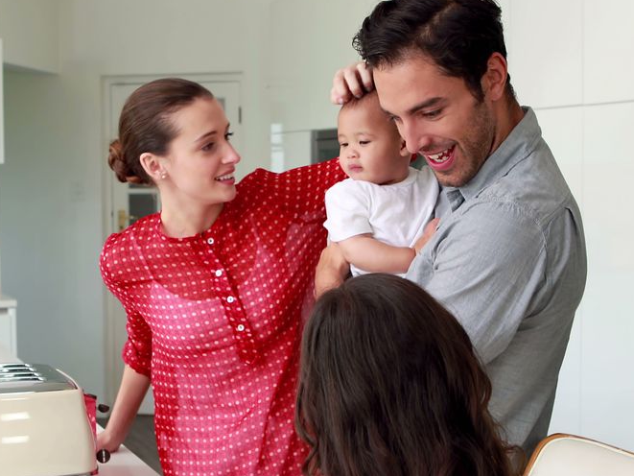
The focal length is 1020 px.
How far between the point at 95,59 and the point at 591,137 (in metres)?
3.58

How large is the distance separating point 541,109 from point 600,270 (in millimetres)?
609

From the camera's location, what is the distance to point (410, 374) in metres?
1.11

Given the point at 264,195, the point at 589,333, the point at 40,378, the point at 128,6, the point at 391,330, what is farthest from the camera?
the point at 128,6

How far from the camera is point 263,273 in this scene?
2.07m

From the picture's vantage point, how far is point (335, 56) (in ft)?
16.1

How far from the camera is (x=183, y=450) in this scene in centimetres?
212

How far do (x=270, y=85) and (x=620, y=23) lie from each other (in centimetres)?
285

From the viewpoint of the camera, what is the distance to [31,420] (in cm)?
165

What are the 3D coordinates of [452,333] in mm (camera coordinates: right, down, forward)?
(150, 106, 1137)

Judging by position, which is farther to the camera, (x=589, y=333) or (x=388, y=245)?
(x=589, y=333)

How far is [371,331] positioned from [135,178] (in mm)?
1171

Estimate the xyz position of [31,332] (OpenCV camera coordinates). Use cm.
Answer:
(-175, 58, 620)

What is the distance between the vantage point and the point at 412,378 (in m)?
1.11

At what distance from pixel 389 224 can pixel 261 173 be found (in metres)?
0.33

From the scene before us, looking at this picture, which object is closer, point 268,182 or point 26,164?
point 268,182

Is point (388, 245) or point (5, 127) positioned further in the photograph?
point (5, 127)

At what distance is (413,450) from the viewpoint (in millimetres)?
1113

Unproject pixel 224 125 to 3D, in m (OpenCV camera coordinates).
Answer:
(-0.19, -0.23, 2.04)

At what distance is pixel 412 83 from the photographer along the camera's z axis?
145 cm

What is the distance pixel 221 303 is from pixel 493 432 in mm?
943

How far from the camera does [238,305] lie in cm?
203

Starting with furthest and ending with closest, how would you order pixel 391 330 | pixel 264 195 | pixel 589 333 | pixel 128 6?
pixel 128 6, pixel 589 333, pixel 264 195, pixel 391 330
